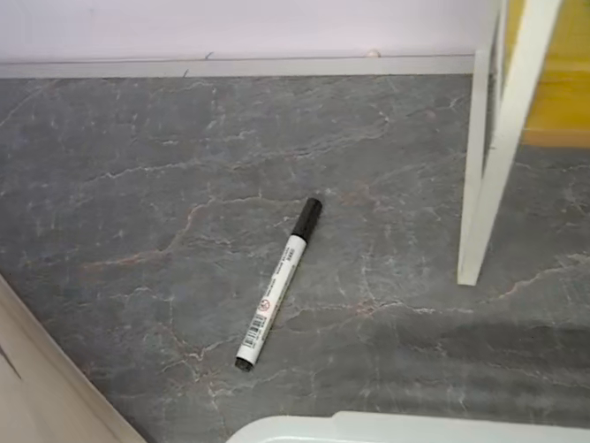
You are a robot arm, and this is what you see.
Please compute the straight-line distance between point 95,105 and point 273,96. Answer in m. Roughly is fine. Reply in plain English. Around 0.18 m, point to point.
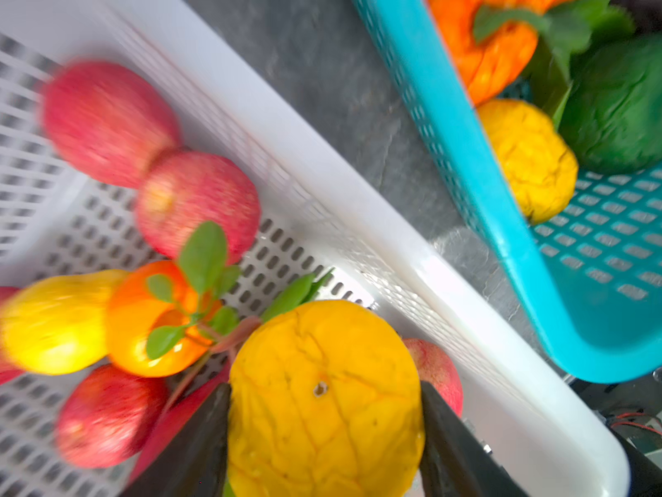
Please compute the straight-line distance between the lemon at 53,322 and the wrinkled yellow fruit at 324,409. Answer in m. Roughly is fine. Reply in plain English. Around 0.16 m, point to point.
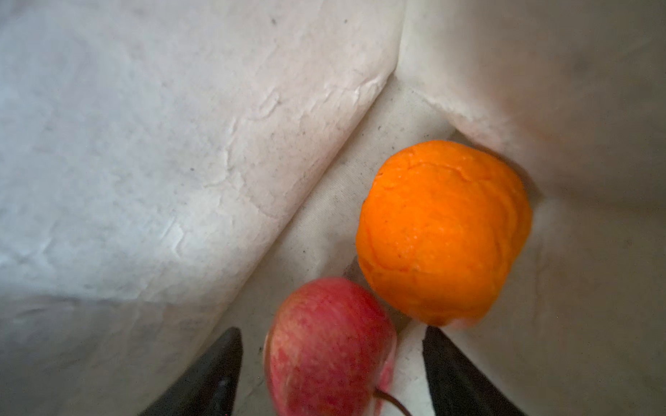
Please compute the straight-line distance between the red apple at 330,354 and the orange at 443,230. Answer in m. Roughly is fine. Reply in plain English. Around 0.06 m, point to point.
